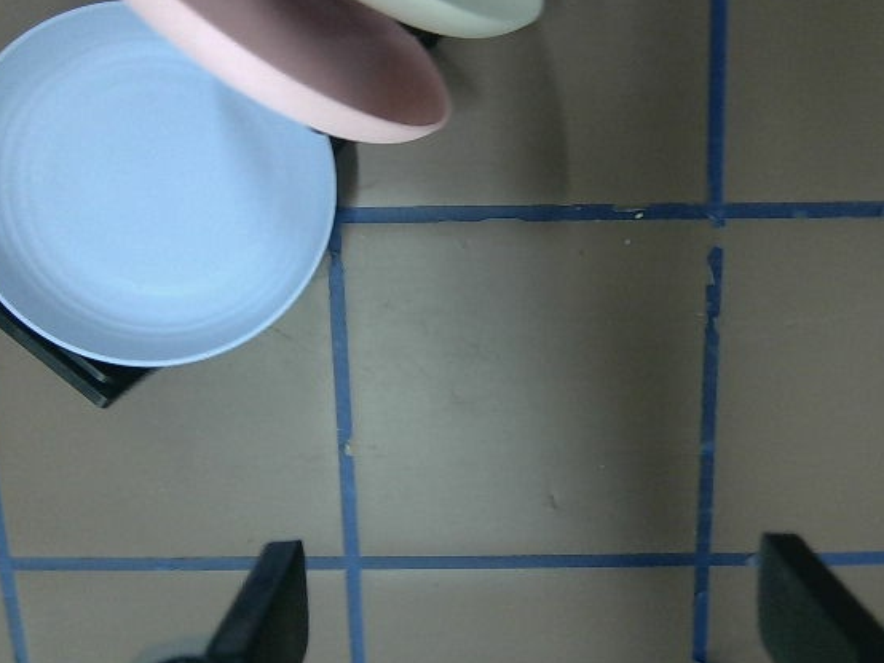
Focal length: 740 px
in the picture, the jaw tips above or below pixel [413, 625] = above
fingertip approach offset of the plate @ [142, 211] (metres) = 0.283
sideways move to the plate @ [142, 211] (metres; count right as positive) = -0.206
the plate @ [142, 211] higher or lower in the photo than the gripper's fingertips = higher
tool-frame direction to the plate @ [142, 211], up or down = up
